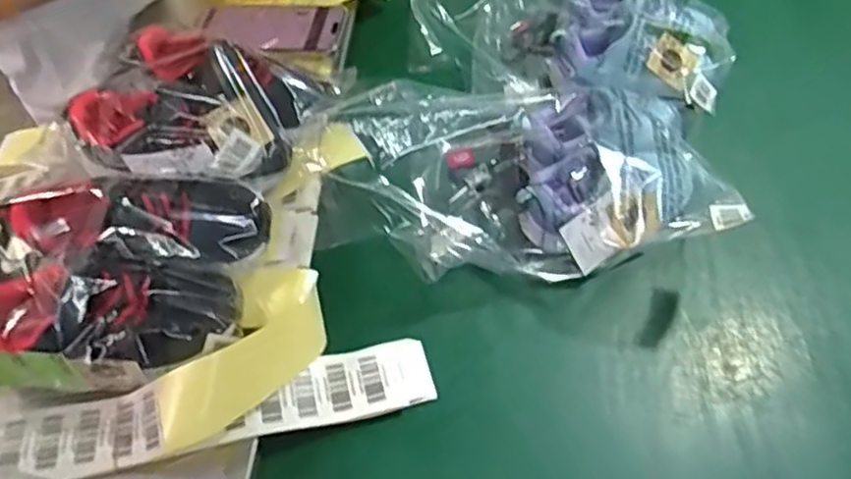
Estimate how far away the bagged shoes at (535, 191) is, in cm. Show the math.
Edge pixels: (322, 194), (752, 211)
Physical size across the line of sight ≈ 36.8 cm
Size in the image = √((752 - 322)² + (211 - 194)²) = 430 px
Focal length ≈ 670 px
Depth = focal length × physical size / size in the image = 670 × 36.8 / 430 = 57.3 cm
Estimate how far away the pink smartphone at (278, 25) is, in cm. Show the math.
Edge pixels: (207, 27), (342, 27)
Physical size across the line of sight ≈ 13.9 cm
Size in the image = 342 - 207 = 135 px
Depth = focal length × physical size / size in the image = 670 × 13.9 / 135 = 69.0 cm
